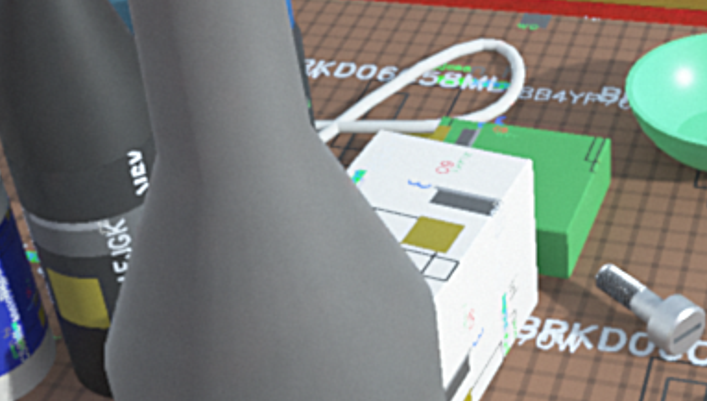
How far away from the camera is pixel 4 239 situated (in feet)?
1.801

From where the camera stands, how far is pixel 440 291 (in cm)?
48.9

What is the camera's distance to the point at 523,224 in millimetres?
553

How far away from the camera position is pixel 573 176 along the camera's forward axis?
2.024 ft

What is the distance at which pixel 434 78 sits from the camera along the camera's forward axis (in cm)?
74.6

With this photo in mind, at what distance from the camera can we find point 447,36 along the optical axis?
2.563 ft

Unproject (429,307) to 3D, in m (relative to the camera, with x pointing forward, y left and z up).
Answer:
(0.310, -0.017, -0.024)

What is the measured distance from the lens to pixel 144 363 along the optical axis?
11.49 inches

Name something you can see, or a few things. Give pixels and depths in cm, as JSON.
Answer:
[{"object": "bottle", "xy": [59, 85], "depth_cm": 48.7}]

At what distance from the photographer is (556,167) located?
0.624m

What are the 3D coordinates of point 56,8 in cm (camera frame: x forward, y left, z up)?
(48.0, 10.2, 6.6)
